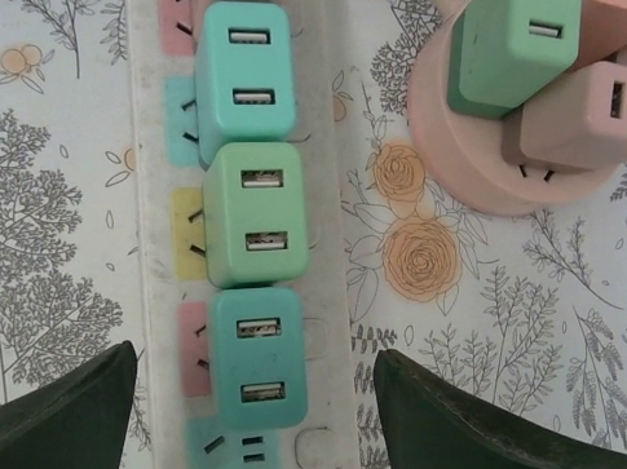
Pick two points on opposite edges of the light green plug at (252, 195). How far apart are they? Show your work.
Physical size ≈ 4.0 cm
Edge pixels: (249, 142), (259, 282)
Size in the image = √((259 - 249)² + (282 - 142)²) = 140 px
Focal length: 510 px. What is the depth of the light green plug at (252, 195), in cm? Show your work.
Distance = focal length · physical size / size in the image = 510 · 4.0 / 140 = 14.6 cm
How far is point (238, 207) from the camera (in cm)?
14.3
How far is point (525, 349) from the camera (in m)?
0.246
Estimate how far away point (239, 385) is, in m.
0.140
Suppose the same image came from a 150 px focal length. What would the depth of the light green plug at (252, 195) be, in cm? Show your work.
Distance = focal length · physical size / size in the image = 150 · 4.0 / 140 = 4.3 cm
